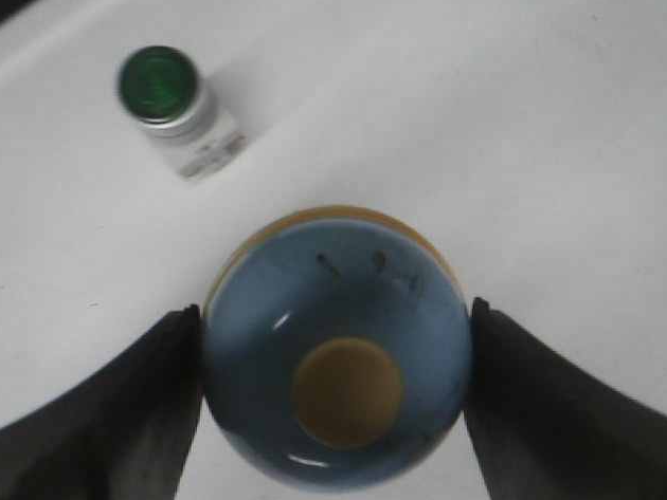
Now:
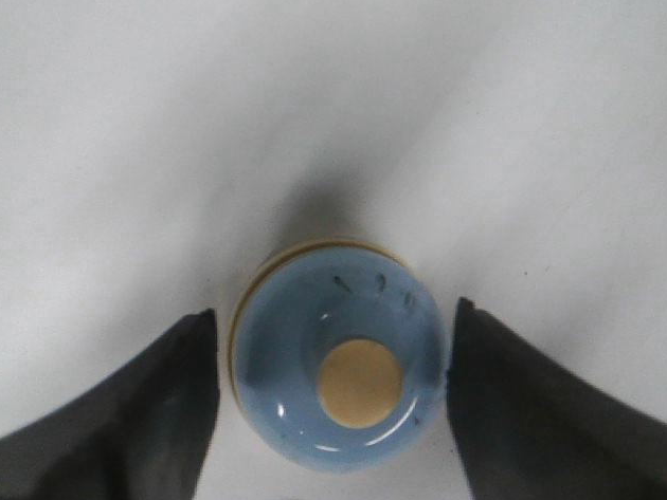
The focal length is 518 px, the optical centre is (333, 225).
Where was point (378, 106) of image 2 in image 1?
[575, 161]
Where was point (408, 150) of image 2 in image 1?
[590, 190]
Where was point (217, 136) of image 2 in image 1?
[480, 163]
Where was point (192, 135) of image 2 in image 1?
[465, 161]
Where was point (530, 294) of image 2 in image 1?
[655, 292]
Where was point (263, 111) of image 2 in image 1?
[508, 153]
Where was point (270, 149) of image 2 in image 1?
[509, 176]
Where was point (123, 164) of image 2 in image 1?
[425, 171]
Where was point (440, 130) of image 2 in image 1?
[611, 181]
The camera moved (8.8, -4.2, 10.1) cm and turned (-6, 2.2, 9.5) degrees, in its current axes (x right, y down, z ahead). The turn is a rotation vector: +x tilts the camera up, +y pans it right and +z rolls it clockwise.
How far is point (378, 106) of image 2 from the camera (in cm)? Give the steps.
Match in image 1: (575, 161)
Lens distortion: small
Without the rotation = (575, 161) rotated by (6, -2.2, -9.5) degrees = (538, 69)
Parallax in x = 538 - 378 = 160 px
Pixels from centre = 538 - 333 = 205 px
Depth = (focal length * move right - pixels from centre * move ahead) / parallax = (518 * 8.8 - 205 * 10.1) / 160 = (4558.4 - 2070.5) / 160 = 2487.9 / 160 = 15.5 cm
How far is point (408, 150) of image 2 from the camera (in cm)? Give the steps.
Match in image 1: (590, 190)
Lens distortion: small
Without the rotation = (590, 190) rotated by (6, -2.2, -9.5) degrees = (556, 96)
Parallax in x = 556 - 408 = 148 px
Pixels from centre = 556 - 333 = 223 px
Depth = (focal length * move right - pixels from centre * move ahead) / parallax = (518 * 8.8 - 223 * 10.1) / 148 = (4558.4 - 2252.3) / 148 = 2306.1 / 148 = 15.6 cm
